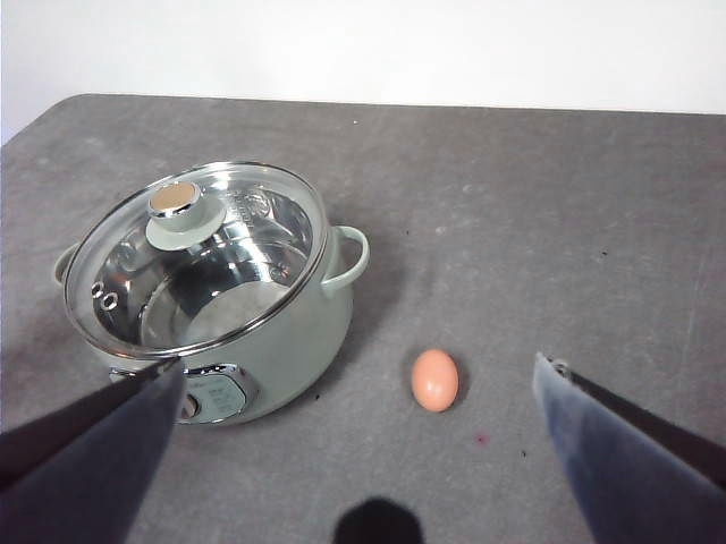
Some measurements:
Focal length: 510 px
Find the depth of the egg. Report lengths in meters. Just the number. 0.451
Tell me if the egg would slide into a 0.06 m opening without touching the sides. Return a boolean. True
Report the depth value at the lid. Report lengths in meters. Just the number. 0.528
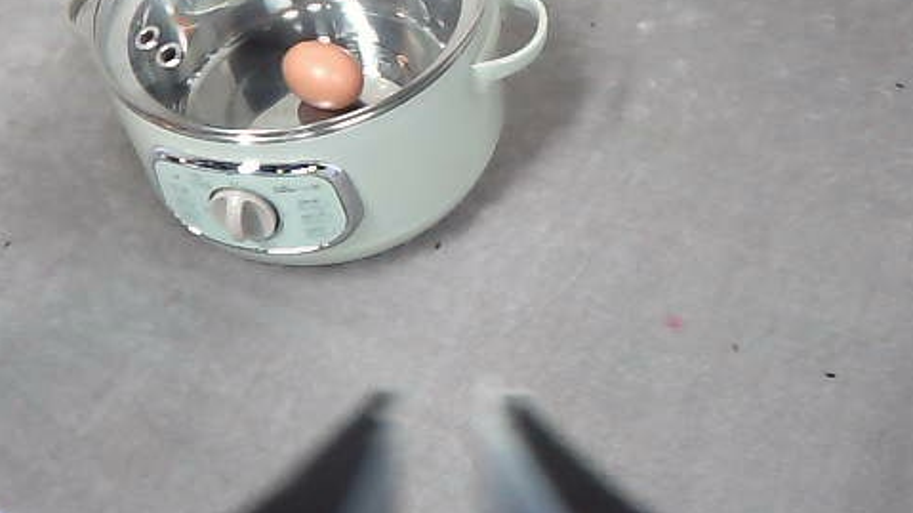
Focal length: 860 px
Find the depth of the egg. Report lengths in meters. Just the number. 0.521
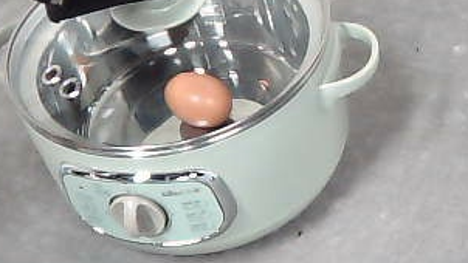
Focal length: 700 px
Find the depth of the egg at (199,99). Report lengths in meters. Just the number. 0.519
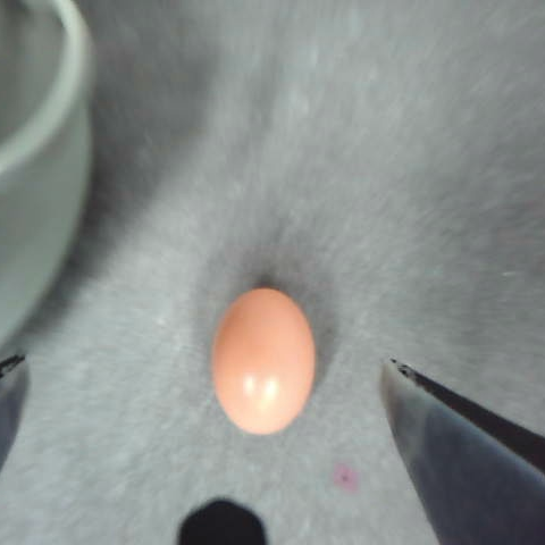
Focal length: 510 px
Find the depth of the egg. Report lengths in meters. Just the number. 0.199
